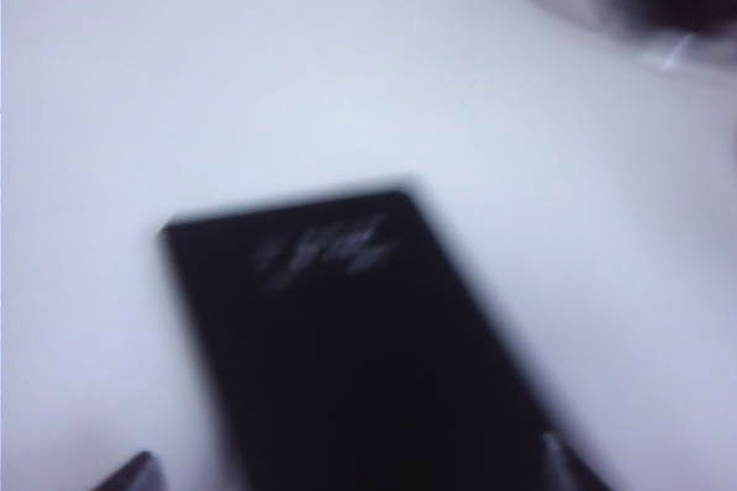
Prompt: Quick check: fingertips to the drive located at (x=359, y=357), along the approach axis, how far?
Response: 4.8cm

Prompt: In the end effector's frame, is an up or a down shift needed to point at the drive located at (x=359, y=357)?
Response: down

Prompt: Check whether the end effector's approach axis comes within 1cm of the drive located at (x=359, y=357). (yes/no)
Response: no

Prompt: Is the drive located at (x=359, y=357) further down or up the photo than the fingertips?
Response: up

